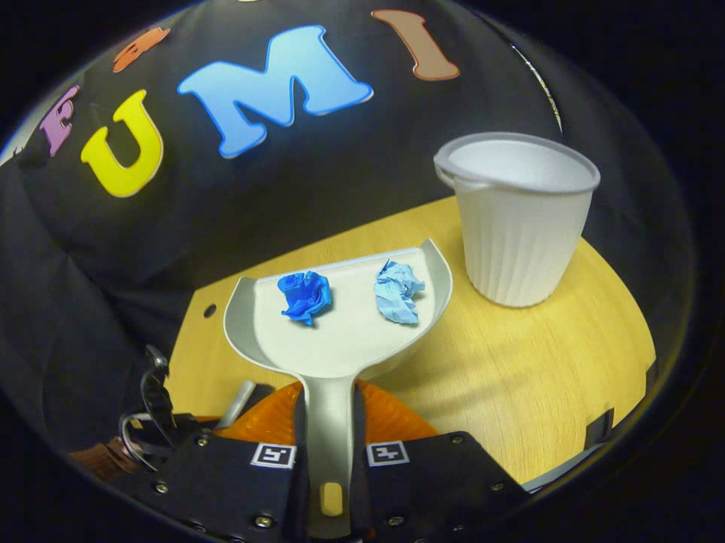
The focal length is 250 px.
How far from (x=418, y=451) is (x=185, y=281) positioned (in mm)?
775

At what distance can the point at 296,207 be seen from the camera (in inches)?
21.49

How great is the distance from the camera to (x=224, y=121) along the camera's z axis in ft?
1.130

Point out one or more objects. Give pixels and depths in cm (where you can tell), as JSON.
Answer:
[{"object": "white ribbed garbage bin", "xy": [518, 226]}, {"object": "dark blue paper wad", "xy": [303, 294], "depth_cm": 19.8}, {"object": "pale grey dustpan", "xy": [341, 339], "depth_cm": 18.2}, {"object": "black cloth wall", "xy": [144, 226], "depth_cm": 44.3}, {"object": "light blue paper wad", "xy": [397, 290]}]

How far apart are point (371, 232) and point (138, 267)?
681 millimetres

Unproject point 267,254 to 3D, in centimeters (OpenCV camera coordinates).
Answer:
(-24.8, -5.6, 62.5)

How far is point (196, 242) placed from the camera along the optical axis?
1.747 ft

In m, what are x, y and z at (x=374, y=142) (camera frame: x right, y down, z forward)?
(0.039, -0.310, 0.463)

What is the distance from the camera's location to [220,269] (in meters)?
0.621

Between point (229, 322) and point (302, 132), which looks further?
point (302, 132)

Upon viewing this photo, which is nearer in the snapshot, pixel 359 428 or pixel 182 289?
pixel 359 428

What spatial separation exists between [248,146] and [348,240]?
34.1 centimetres

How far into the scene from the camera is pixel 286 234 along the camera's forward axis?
0.595m

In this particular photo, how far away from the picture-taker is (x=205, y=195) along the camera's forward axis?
1.488 feet

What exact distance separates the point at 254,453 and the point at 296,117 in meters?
0.534

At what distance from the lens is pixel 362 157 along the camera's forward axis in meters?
0.487

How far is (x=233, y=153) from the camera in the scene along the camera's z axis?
1.326 ft

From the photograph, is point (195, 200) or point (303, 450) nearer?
point (303, 450)
